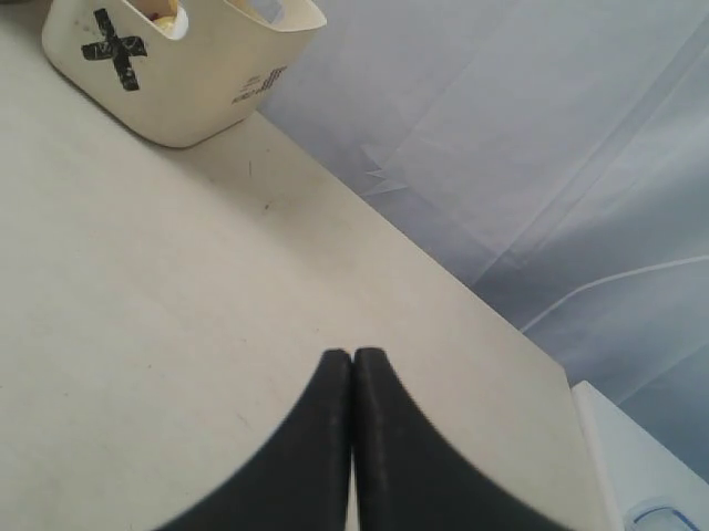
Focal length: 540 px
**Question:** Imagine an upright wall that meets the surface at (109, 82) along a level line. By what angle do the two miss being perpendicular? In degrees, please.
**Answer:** 86°

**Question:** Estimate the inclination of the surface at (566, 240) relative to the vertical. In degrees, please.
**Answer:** 3°

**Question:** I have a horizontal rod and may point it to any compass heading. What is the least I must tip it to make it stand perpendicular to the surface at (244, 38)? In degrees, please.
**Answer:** 5°

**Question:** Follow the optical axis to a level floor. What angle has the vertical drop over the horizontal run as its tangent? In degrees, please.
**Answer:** 28°

